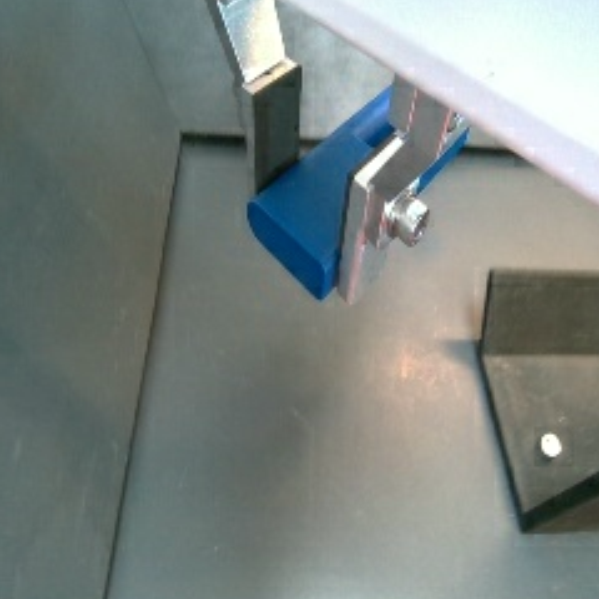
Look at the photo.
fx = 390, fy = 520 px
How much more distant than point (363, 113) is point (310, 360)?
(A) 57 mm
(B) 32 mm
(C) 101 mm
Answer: A
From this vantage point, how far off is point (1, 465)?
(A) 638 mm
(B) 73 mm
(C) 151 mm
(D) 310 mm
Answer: C
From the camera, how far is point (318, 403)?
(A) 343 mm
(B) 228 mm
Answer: B
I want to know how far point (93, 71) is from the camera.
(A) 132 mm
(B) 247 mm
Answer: B
